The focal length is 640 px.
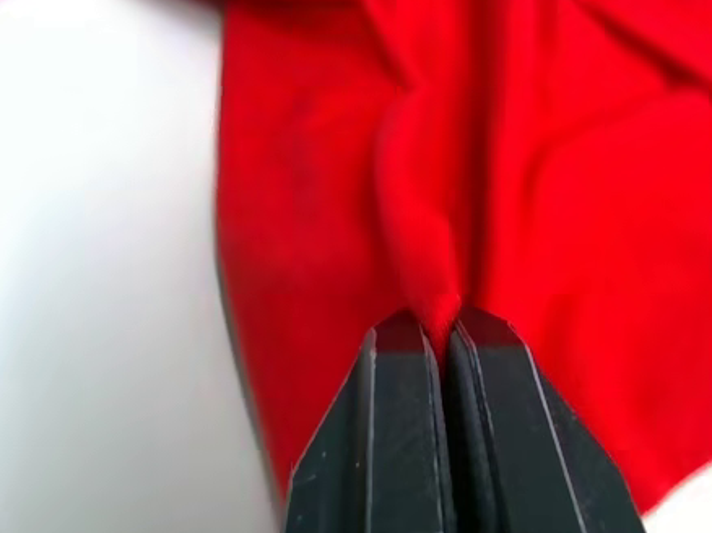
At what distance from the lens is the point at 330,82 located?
18.6cm

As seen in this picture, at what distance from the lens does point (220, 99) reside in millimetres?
194

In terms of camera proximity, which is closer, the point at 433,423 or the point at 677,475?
the point at 433,423

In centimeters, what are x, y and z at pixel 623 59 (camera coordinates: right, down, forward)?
(8.5, -6.6, 19.5)

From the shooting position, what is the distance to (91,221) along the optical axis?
18.1cm

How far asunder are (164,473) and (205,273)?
0.168 feet

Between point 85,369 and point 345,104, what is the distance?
97 millimetres

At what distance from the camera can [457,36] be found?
0.637 feet

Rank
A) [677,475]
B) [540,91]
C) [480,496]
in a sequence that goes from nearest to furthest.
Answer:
1. [480,496]
2. [677,475]
3. [540,91]

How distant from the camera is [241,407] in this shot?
5.89 inches

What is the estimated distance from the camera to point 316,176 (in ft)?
0.541

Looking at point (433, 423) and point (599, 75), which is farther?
point (599, 75)

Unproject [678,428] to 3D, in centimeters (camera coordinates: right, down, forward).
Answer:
(7.1, 3.6, 13.6)

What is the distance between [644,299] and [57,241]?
15.6cm

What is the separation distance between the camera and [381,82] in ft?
0.604

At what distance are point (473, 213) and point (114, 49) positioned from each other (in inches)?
5.45

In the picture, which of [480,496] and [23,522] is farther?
[23,522]

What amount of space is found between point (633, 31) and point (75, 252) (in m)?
0.180

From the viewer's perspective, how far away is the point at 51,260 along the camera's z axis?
175 millimetres

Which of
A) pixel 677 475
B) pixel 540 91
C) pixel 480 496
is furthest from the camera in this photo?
pixel 540 91

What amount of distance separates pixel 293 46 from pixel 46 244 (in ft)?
0.298

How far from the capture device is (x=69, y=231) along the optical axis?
0.180 meters

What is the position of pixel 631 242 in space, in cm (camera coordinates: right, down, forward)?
(7.2, -0.6, 16.2)
